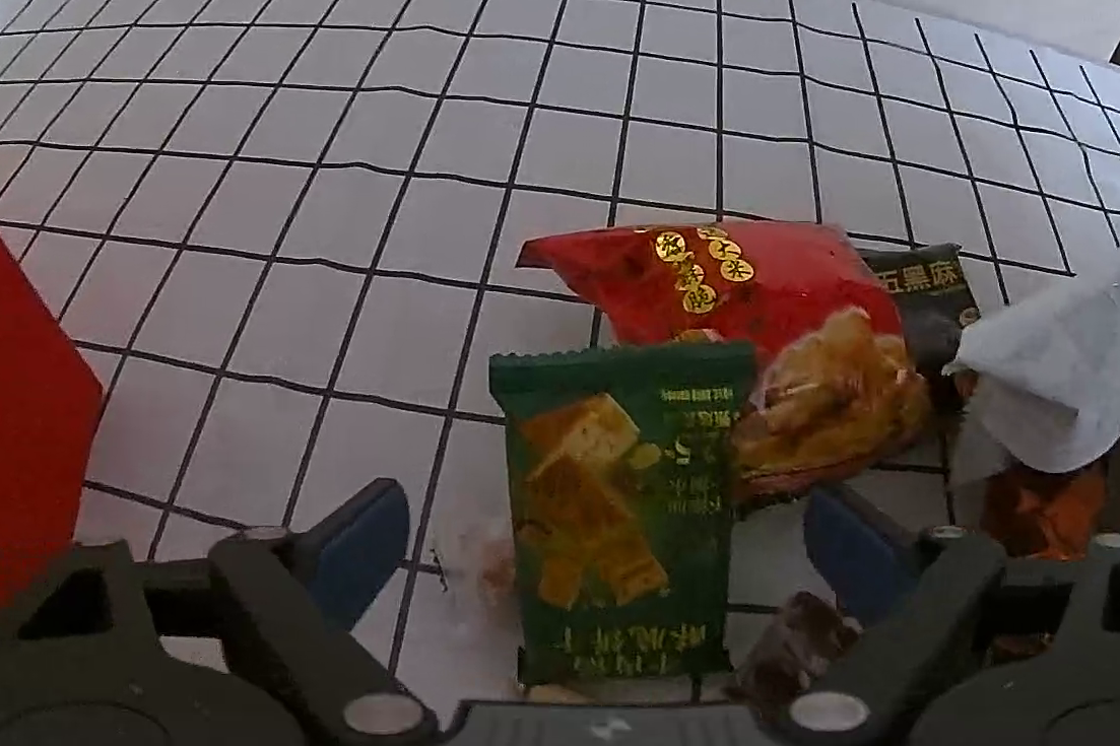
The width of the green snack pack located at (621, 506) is 4.6 centimetres.
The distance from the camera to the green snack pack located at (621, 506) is 15.2 centimetres.
